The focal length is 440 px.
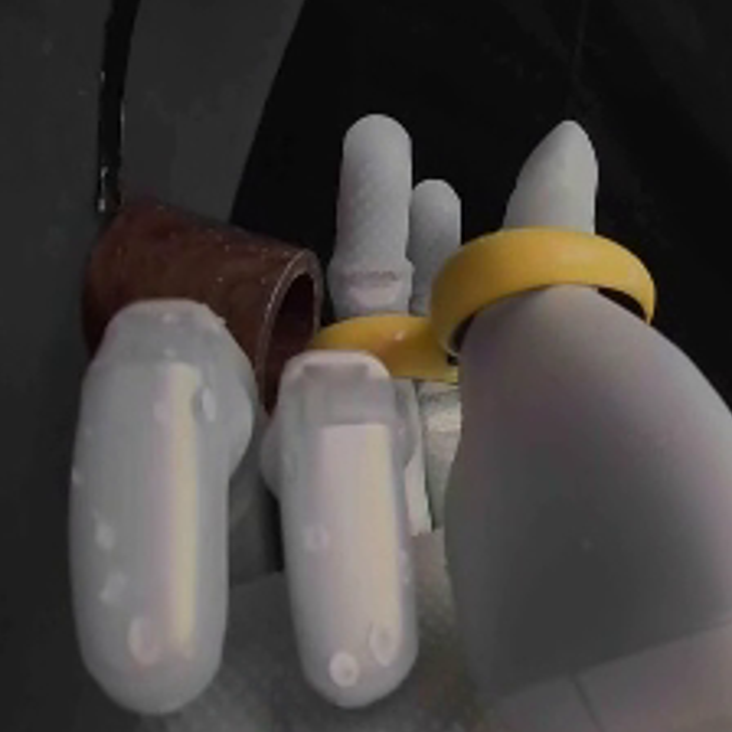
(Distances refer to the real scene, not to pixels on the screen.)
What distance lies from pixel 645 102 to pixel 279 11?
64.1 cm

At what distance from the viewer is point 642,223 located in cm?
61.5

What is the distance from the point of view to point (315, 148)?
66.5 cm

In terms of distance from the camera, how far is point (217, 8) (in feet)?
0.830

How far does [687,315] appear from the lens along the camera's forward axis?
0.611 meters

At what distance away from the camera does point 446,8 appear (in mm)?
636

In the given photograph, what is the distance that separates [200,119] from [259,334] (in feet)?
0.543

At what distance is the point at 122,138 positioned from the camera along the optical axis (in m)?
0.218

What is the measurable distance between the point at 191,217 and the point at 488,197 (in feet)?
1.675

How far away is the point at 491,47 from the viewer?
62.9cm

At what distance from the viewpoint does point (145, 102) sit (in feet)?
0.746

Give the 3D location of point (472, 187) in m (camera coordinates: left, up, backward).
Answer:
(-0.156, 0.218, -0.637)

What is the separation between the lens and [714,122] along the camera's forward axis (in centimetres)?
58.5

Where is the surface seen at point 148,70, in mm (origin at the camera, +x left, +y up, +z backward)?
(131, 125, -220)

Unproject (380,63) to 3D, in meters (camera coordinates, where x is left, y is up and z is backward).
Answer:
(-0.005, 0.385, -0.650)

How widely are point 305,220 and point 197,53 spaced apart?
0.414 metres

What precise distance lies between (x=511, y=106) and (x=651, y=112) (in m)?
0.267

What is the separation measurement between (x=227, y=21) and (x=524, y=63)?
547mm
